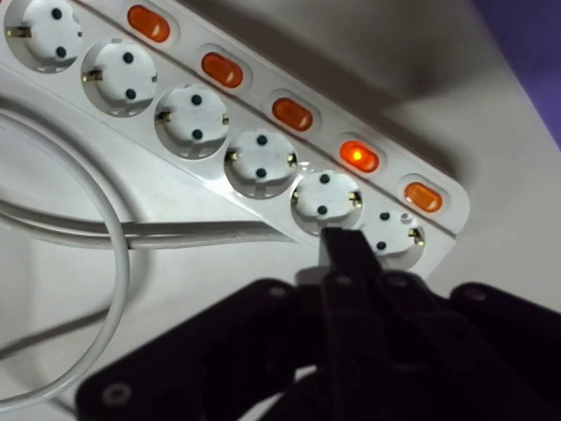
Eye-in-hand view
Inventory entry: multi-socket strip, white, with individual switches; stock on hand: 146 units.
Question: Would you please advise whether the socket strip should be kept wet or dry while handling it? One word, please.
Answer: Dry

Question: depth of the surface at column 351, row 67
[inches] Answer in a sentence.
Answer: The camera's distance to the surface at column 351, row 67 comes out to 10.7 inches.

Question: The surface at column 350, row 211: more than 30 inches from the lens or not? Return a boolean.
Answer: False

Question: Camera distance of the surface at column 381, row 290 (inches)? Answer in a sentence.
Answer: The camera sees the surface at column 381, row 290 at a depth of 5.0 inches.

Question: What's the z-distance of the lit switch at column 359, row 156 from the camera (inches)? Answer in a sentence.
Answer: The distance between the lens and the lit switch at column 359, row 156 is 10.0 inches.

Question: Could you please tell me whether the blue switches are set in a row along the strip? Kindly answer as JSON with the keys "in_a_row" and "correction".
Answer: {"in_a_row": true, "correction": "The switches are orange, not blue."}

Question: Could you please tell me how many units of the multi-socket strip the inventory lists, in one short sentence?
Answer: The inventory lists 146 units.

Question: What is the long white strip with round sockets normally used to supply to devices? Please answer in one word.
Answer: Electricity

